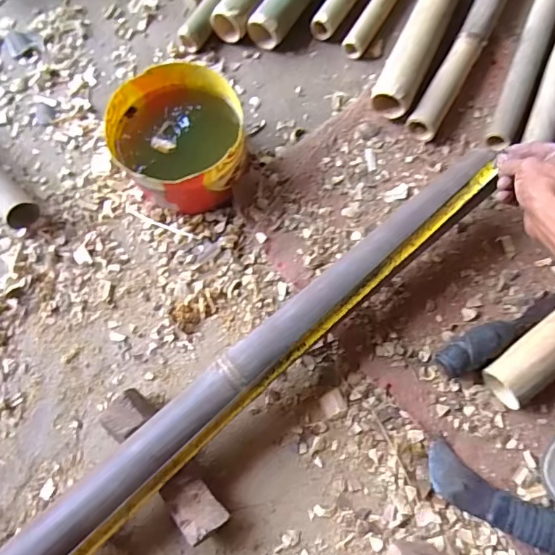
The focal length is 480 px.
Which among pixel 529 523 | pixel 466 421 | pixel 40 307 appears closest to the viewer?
pixel 529 523

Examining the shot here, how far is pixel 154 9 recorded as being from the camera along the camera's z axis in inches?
27.23

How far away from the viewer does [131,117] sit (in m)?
0.563

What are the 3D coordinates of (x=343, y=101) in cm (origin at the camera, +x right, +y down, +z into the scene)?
(8.8, -23.5, 63.8)

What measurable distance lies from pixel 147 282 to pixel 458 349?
358 mm

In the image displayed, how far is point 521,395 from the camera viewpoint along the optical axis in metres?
0.471

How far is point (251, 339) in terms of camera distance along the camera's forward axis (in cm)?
47.3

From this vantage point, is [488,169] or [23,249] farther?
[23,249]

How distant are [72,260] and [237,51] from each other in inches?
14.26

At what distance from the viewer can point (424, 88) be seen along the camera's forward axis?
596 mm

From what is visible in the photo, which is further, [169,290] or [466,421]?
[169,290]

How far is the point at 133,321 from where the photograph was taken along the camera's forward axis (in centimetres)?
55.6

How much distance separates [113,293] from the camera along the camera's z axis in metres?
0.565

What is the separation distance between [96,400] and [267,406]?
190 mm

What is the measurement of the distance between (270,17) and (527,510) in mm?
637

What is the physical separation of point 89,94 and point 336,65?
34.0 centimetres

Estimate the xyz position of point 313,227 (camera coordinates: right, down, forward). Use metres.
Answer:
(0.044, -0.061, 0.578)

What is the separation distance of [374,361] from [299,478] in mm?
146

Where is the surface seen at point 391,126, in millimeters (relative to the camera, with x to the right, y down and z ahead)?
(147, -195, 615)

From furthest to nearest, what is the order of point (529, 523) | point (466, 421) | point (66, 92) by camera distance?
point (66, 92)
point (466, 421)
point (529, 523)

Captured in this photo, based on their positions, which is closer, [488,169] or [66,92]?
[488,169]

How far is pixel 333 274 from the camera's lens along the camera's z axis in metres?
0.490

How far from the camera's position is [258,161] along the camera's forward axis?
611mm
